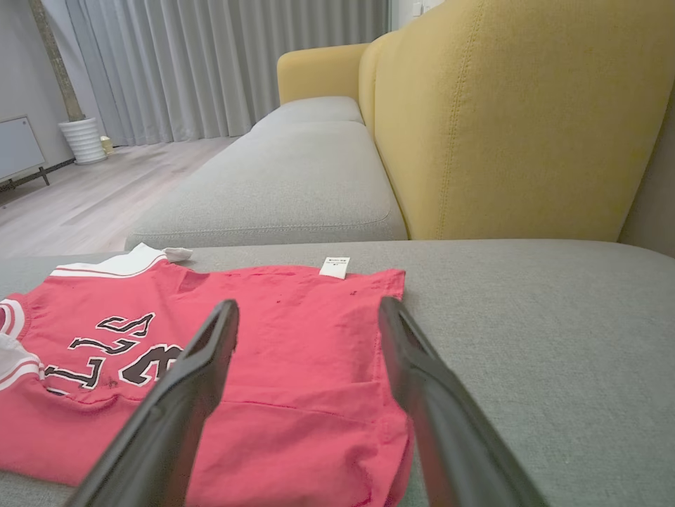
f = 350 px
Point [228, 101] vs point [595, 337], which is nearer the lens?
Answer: Point [595, 337]
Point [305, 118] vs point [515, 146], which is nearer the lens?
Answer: Point [515, 146]
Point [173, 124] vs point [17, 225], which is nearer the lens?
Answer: Point [17, 225]
